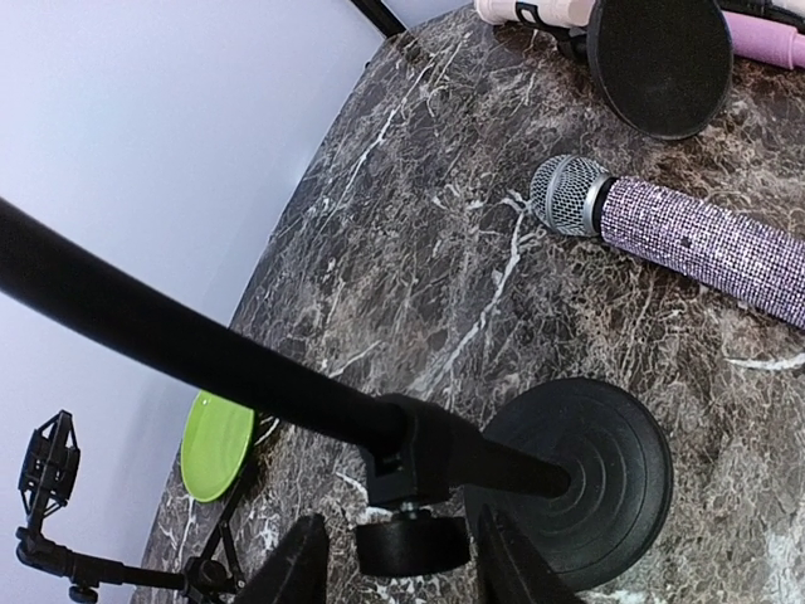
Where would the green plate near (216, 443) land, bottom or top, once the image is given a quarter-turn counterclockwise?
Answer: bottom
Should someone behind the camera, looking the same way, grab the microphone near (742, 257) with their right or left hand to avoid reaching across their body?
Answer: right
Would it be wrong to say the part of the stand near (562, 468) is in the right half of the picture?
Answer: no
